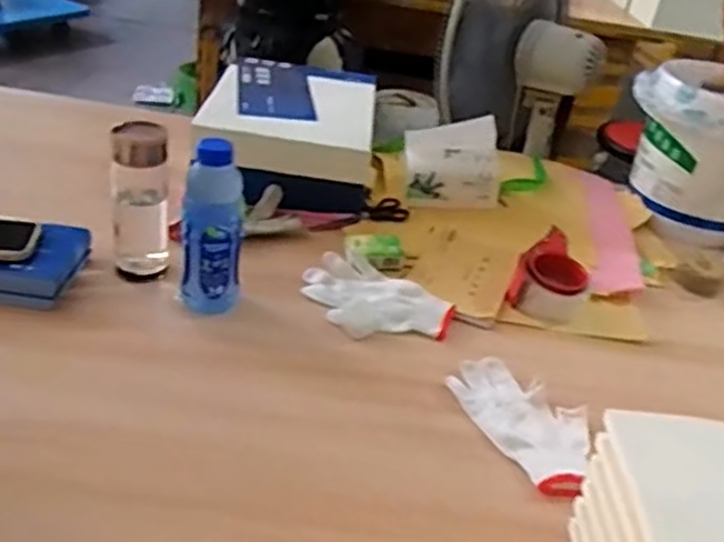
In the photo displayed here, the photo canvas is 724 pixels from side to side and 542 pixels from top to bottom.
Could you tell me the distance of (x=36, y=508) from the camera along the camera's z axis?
61.1cm

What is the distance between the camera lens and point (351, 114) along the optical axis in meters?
1.175

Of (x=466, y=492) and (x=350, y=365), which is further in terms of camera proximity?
(x=350, y=365)

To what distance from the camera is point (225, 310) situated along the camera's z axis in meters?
0.878

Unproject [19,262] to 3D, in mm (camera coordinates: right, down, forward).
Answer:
(-382, -9, 841)

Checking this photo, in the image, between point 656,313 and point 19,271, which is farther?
point 656,313

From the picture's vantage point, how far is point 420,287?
94.4cm

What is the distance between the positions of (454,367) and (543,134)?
740 mm

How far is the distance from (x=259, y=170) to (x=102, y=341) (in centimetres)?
33.4

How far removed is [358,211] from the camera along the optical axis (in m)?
1.107

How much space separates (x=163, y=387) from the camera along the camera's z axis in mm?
763

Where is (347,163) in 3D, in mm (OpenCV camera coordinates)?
(-21, -153, 1077)

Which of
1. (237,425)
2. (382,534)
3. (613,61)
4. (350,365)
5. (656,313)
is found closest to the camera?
(382,534)

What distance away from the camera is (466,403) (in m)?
0.799

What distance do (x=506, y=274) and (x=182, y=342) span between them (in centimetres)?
44.2

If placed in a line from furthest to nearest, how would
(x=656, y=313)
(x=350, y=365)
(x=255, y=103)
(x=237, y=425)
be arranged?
1. (x=255, y=103)
2. (x=656, y=313)
3. (x=350, y=365)
4. (x=237, y=425)

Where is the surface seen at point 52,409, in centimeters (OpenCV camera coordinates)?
(-29.2, 13.1, 71.3)

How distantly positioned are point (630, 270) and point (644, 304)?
7.3cm

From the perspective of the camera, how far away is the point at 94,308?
86.4 cm

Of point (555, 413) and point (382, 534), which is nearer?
point (382, 534)

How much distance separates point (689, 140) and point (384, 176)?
1.525 feet

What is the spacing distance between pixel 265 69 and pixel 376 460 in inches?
30.48

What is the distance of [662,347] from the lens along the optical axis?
0.956m
